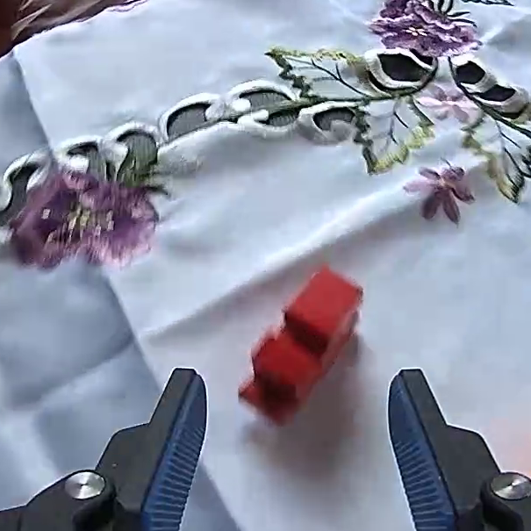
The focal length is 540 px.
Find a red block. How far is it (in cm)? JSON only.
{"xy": [310, 336], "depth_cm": 14.8}
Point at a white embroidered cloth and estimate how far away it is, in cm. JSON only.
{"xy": [45, 328], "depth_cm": 17.1}
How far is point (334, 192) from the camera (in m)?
0.213
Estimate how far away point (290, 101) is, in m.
0.243
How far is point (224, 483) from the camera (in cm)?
14.6
